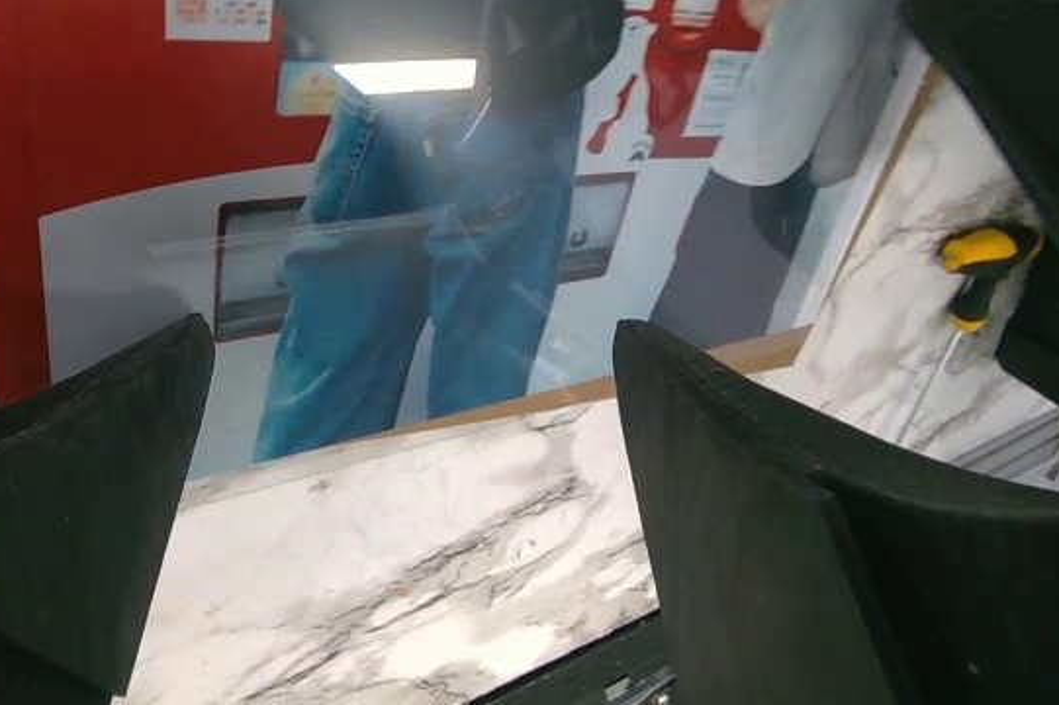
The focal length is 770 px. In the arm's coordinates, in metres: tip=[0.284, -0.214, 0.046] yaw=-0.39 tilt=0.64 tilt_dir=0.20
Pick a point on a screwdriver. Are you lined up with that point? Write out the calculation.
Screwdriver: at (985, 253)
Where the gripper would land if it went straight down: (354, 274)
Gap right in the image ~ 0.287 m
Gap up in the image ~ -0.081 m (as if seen from straight overhead; perspective puts the point's pixel above the landing spot)
Image right, in the arm's axes = (cos(yaw), sin(yaw)) = (cos(-0.39), sin(-0.39)) = (0.925, -0.380)
Image up, in the arm's axes = (-sin(yaw), cos(yaw)) = (0.380, 0.925)
Move = gap right * image right + gap up * image up = 0.287 * (0.925, -0.380) + (-0.081) * (0.380, 0.925) = (0.235, -0.184) m
Target = tip + move = (0.284, -0.214) + (0.235, -0.184) = (0.519, -0.398) m
Length of the move = sqrt(0.235**2 + (-0.184)**2) = 0.298 m
Lined up (within 0.02 m)? 0.298 >= 0.02, so no
